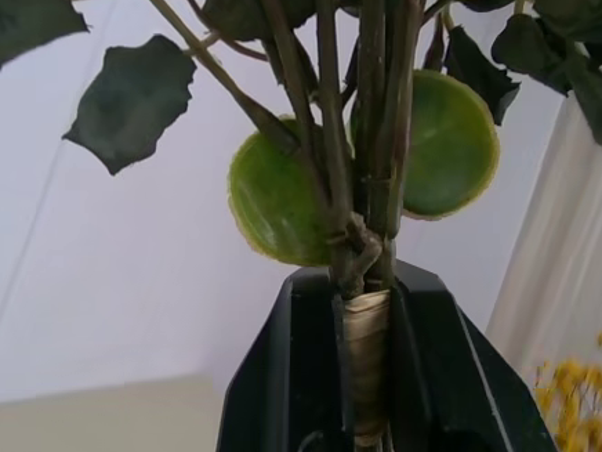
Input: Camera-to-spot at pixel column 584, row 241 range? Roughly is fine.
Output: 1130 millimeters
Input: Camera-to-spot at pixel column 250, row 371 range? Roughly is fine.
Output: 70 millimeters
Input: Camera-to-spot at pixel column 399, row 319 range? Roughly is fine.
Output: 78 millimeters
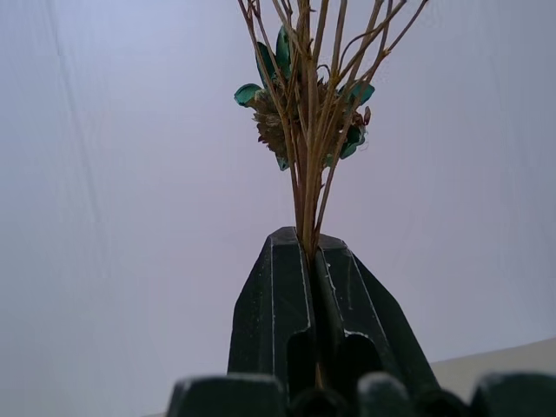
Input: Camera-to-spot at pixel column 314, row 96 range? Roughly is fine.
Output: 89 millimeters
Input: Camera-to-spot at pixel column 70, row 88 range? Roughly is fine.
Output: 648 millimeters
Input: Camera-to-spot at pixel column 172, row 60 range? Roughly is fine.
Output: 629 millimeters
